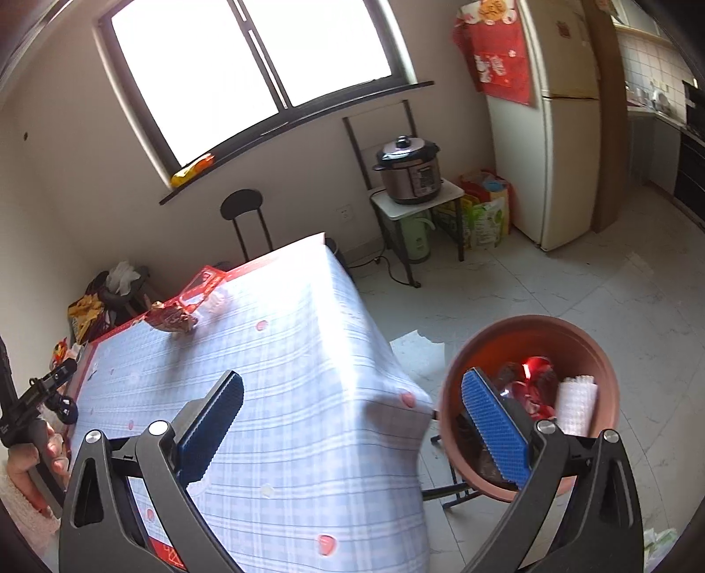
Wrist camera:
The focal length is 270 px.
Input: I want to know how far the surface at (458, 89) is from the camera.
Output: 1.097 m.
Input: What's the distance from my viewpoint to the surface at (256, 105)?
Output: 1.107 m.
Input: The surface at (160, 355) further away than the surface at (291, 318)?
Output: Yes.
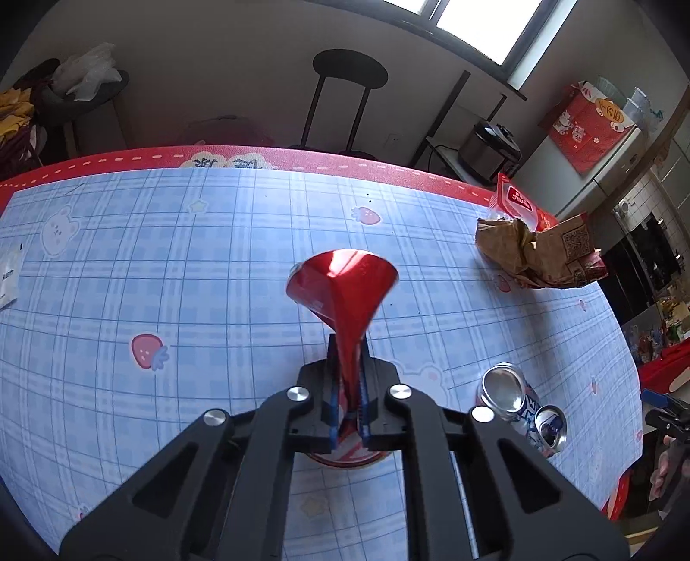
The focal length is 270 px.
Input: I want to know how far the surface at (390, 84) is from the camera.
Output: 0.892 m.
Input: What's the distance from my viewpoint to the surface at (440, 205)?
Output: 0.313 m.
Input: The surface at (234, 69) further away than the surface at (294, 394)?
Output: Yes.
